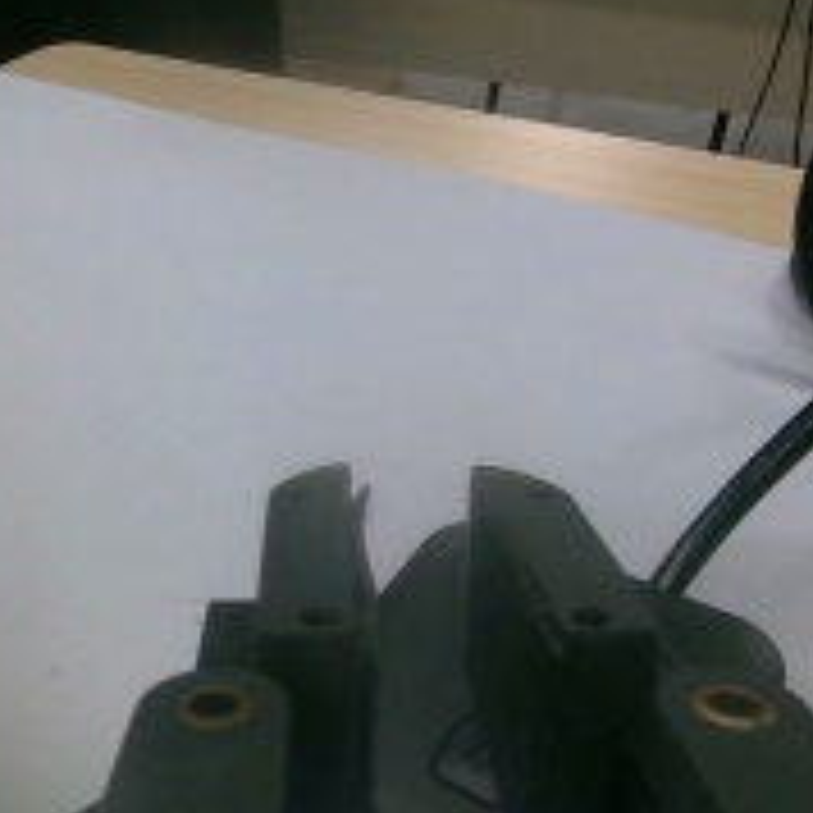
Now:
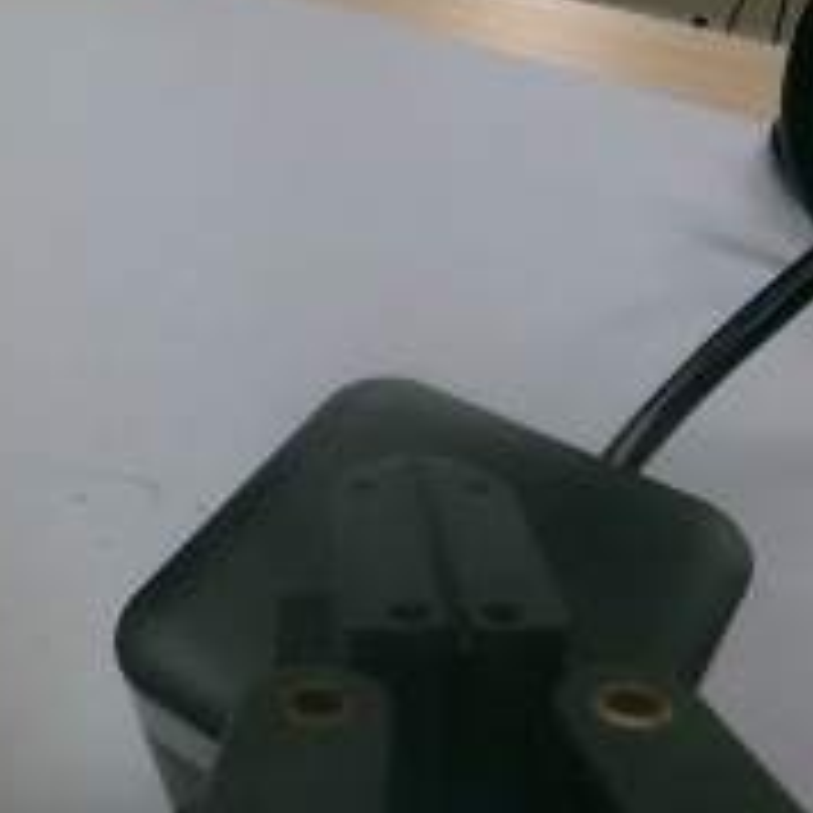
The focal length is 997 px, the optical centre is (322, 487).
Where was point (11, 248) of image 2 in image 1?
[117, 397]
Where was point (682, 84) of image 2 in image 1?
[708, 211]
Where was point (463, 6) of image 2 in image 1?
[502, 147]
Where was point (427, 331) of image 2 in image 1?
[491, 458]
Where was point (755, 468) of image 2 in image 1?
[795, 574]
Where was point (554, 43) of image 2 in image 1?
[588, 178]
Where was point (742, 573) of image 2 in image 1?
[776, 683]
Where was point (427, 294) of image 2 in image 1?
[488, 424]
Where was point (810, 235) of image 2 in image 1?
out of view
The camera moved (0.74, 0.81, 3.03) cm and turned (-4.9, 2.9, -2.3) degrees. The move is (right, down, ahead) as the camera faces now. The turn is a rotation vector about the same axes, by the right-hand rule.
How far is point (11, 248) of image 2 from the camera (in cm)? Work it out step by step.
In image 1: (117, 397)
Lens distortion: small
With the camera's turn undone = (117, 397) rotated by (4.9, -2.9, 2.3) degrees = (67, 299)
Disparity in x = 67 - 11 = 56 px
Pixels from centre = 67 - 322 = -255 px
Depth = (focal length × move right - pixels from centre × move ahead) / disparity = (997 × 0.74 - (-255) × 3.03) / 56 = (737.78 - (-772.65)) / 56 = 1510.43 / 56 = 27.0 cm
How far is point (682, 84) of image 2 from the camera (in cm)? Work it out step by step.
In image 1: (708, 211)
Lens distortion: small
With the camera's turn undone = (708, 211) rotated by (4.9, -2.9, 2.3) degrees = (673, 138)
Disparity in y = 138 - 84 = 54 px
Pixels from centre = 138 - 487 = -349 px
Depth = (focal length × move down - pixels from centre × move ahead) / disparity = (997 × 0.81 - (-349) × 3.03) / 54 = (807.57 - (-1057.47)) / 54 = 1865.04 / 54 = 34.5 cm
